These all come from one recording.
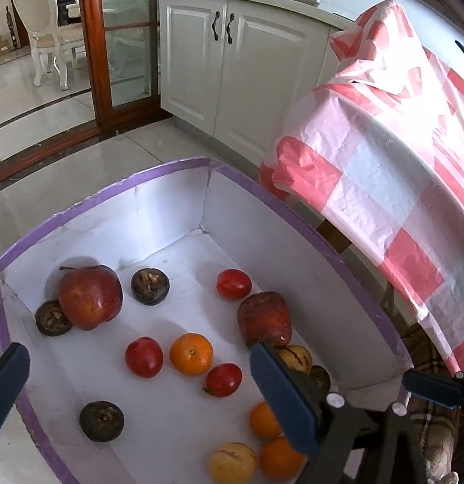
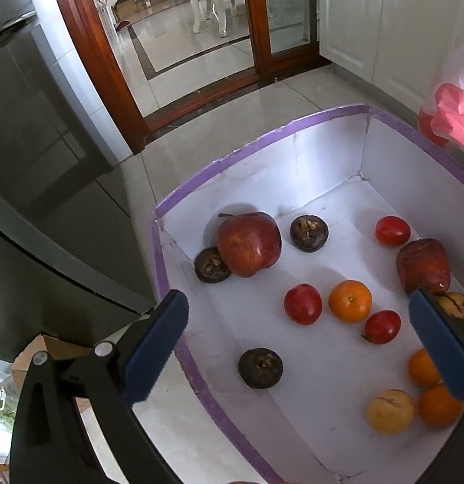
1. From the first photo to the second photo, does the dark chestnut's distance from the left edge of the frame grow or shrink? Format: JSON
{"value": "grow"}
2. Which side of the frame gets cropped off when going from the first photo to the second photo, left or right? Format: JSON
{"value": "right"}
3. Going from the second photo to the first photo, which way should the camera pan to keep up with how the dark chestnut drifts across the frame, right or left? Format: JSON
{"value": "left"}
